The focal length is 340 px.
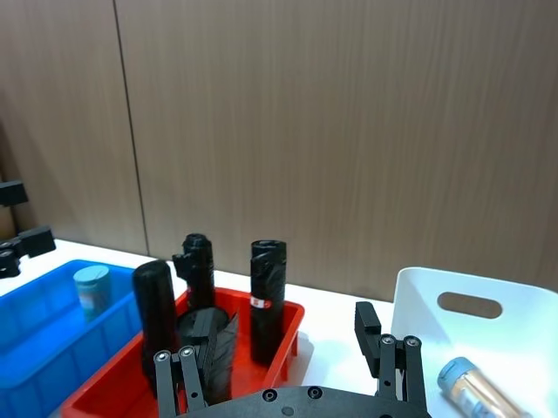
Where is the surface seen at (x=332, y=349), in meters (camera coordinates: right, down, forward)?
(0.079, 0.201, 0.490)

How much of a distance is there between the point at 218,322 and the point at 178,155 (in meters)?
0.434

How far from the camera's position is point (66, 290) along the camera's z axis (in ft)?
1.860

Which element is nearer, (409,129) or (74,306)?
(409,129)

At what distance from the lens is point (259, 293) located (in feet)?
1.406

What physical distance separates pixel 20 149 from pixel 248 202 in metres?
0.559

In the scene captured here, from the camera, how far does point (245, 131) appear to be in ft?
1.932

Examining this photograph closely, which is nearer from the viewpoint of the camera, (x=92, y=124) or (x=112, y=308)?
(x=112, y=308)

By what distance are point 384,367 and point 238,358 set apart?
380 millimetres

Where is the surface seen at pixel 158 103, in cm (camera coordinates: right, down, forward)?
(-21.9, -19.6, 62.8)

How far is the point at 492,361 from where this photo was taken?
1.498 ft

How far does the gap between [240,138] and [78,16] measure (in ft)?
1.224

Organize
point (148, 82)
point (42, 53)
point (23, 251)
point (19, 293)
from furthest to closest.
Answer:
1. point (42, 53)
2. point (148, 82)
3. point (19, 293)
4. point (23, 251)

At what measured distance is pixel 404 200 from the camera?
0.536 meters

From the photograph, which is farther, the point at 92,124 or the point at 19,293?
the point at 92,124

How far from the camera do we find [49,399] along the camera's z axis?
1.238ft

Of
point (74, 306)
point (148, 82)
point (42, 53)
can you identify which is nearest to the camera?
point (74, 306)

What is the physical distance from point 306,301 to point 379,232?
175mm

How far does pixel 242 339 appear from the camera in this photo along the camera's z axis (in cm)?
49.9

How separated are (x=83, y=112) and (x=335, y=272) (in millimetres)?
586

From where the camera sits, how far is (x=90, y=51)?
635mm

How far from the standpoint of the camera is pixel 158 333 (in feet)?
1.237

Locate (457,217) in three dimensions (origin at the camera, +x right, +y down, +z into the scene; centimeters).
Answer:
(27.2, 1.2, 51.7)
